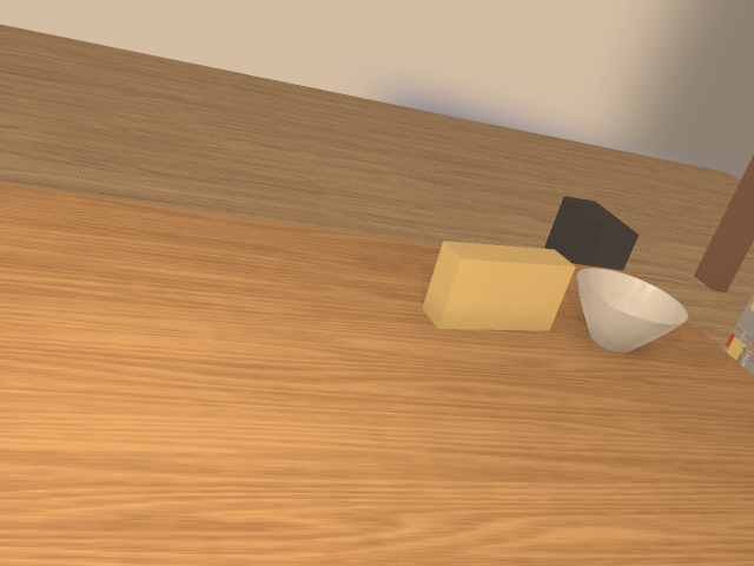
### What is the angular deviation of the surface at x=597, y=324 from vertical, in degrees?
34 degrees

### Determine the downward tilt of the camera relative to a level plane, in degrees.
25 degrees

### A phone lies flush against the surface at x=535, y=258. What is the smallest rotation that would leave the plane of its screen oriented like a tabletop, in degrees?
2 degrees

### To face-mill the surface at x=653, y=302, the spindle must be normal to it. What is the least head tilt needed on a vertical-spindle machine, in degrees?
60 degrees

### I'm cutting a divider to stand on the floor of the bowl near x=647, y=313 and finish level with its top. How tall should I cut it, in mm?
76 mm

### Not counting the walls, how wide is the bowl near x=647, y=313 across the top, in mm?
159 mm

